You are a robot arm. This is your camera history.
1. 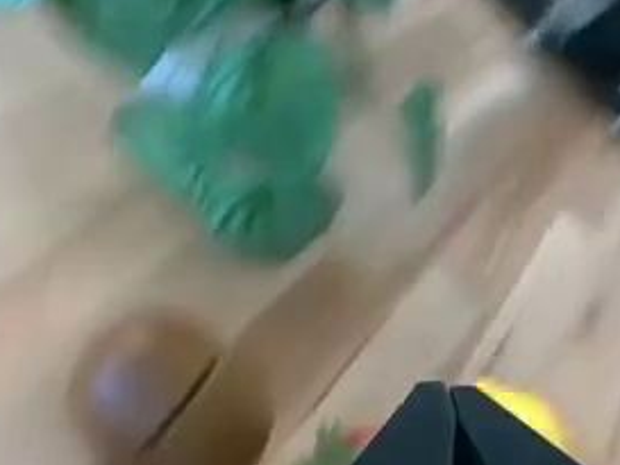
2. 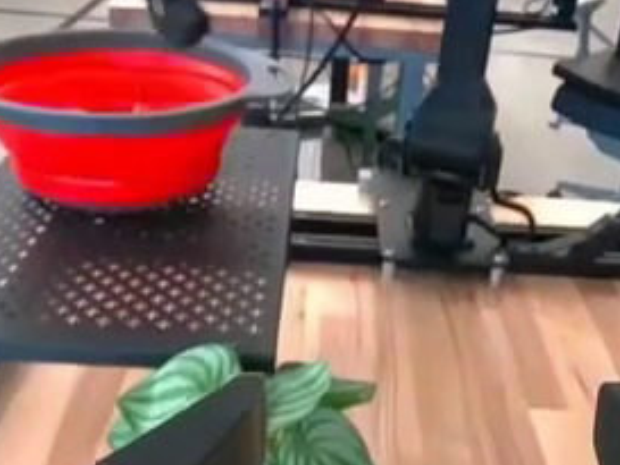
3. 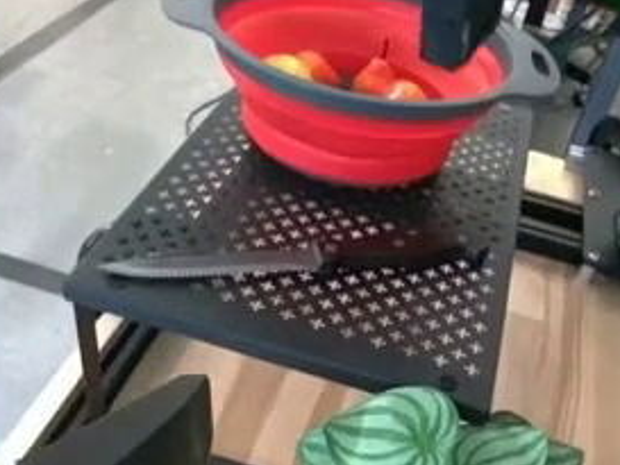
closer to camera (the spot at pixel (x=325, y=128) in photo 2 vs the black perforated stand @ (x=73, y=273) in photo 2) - The black perforated stand @ (x=73, y=273) in photo 2.
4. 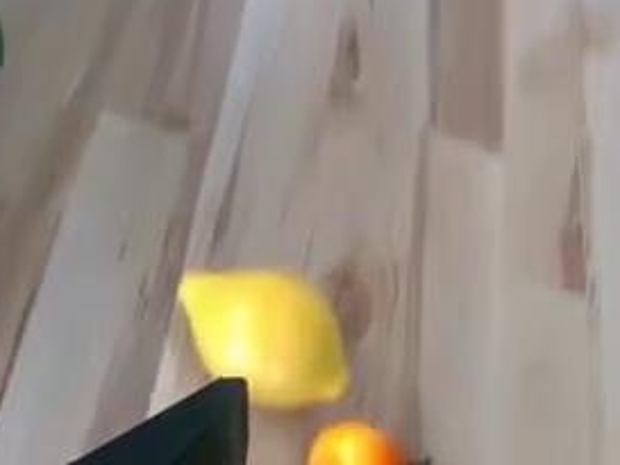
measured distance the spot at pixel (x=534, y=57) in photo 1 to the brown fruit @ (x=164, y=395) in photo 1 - 512 mm.
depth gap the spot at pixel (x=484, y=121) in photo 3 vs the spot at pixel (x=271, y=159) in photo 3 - 78 mm.
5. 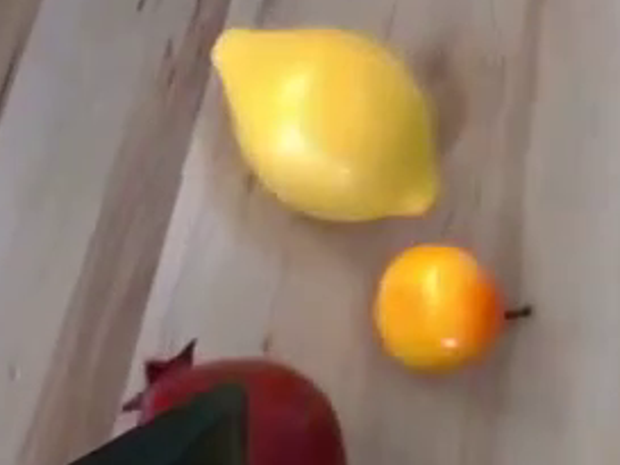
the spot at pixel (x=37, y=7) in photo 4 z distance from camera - 309 mm.
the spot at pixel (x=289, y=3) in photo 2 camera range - 1836 mm.
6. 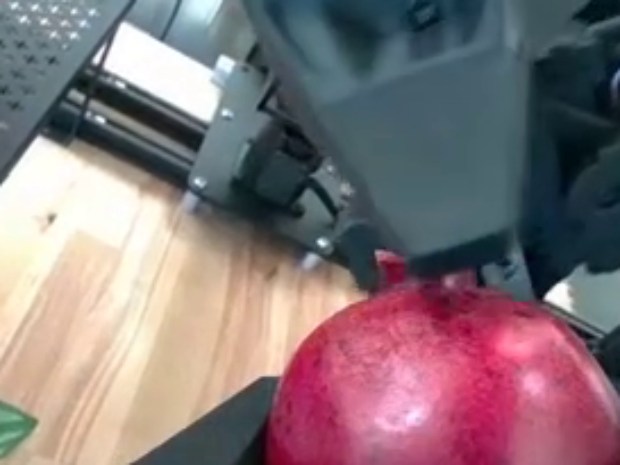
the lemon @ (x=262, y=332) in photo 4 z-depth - 234 mm.
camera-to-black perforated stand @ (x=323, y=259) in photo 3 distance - 390 mm.
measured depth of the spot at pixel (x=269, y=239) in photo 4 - 289 mm.
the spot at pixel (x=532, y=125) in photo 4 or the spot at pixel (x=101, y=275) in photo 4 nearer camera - The spot at pixel (x=101, y=275) in photo 4.
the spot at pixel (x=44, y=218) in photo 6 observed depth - 507 mm.
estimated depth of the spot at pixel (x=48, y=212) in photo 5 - 181 mm.
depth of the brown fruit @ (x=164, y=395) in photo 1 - 226 mm.
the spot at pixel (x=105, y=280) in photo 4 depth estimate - 262 mm.
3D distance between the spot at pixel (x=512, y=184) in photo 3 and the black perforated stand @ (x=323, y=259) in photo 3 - 169 mm.
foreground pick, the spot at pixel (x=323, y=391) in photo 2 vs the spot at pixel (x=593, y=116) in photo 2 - The spot at pixel (x=323, y=391) in photo 2.
